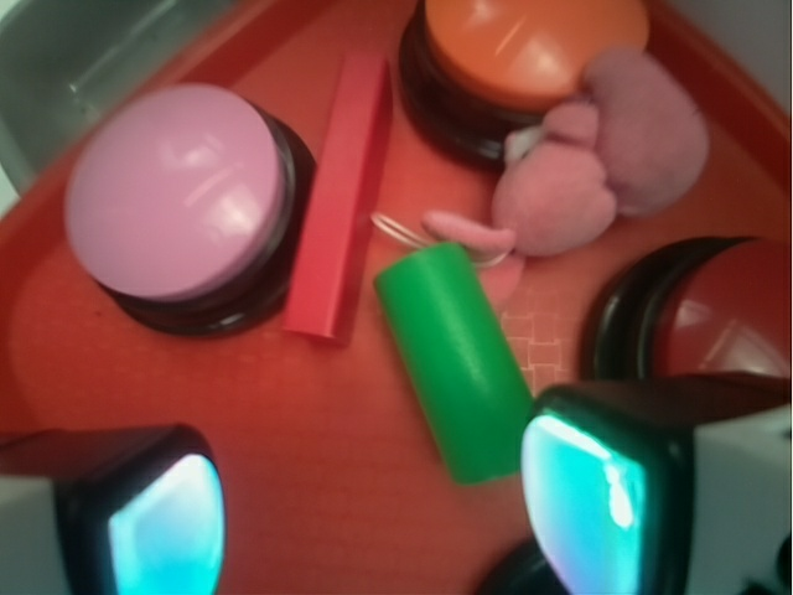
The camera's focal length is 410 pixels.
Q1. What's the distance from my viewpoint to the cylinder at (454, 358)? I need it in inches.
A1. Roughly 4 in from the viewpoint.

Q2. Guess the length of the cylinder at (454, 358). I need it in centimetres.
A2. Somewhere around 6 cm.

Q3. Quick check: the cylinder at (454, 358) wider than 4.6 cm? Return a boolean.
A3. False

